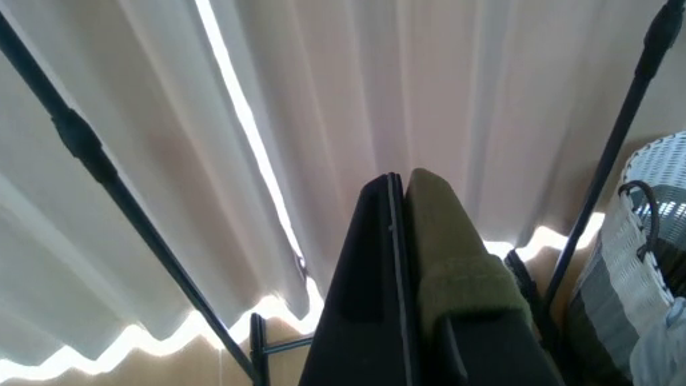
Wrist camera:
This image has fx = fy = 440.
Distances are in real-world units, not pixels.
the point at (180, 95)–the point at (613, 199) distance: 80cm
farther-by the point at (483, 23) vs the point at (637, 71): 10cm
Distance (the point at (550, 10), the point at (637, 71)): 21cm
